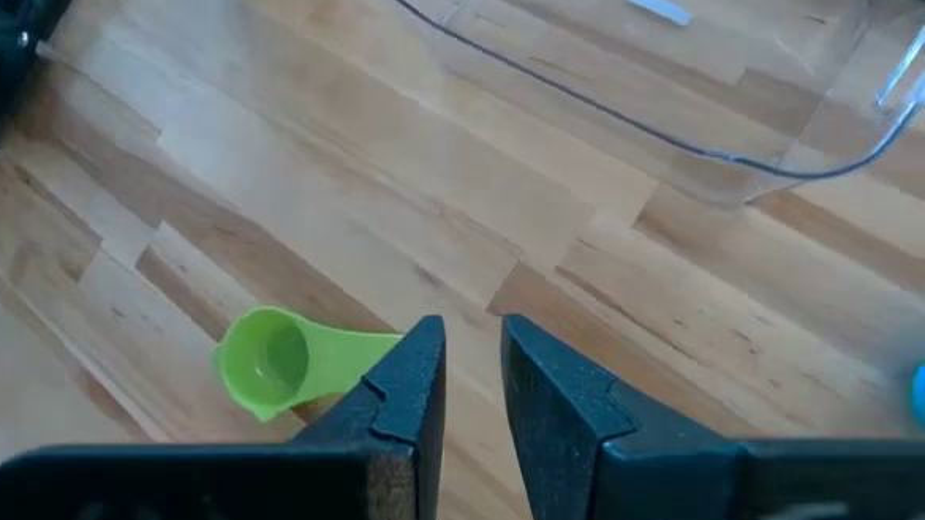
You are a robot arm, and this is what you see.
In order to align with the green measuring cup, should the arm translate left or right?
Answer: Left
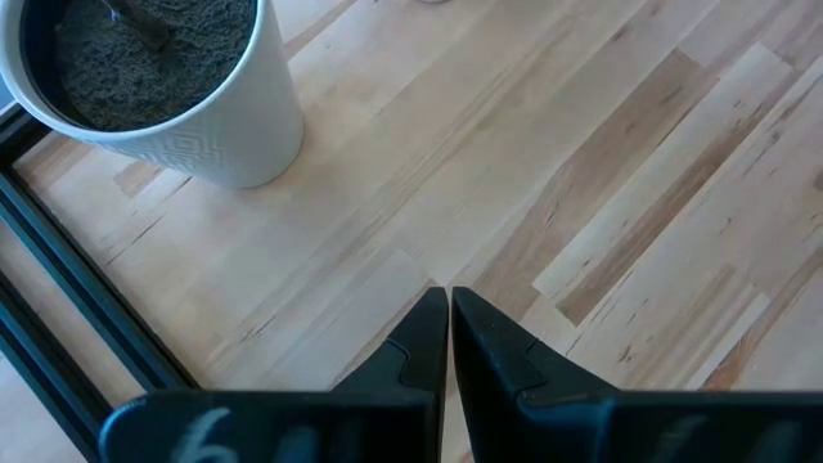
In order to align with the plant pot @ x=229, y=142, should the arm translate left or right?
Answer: Left
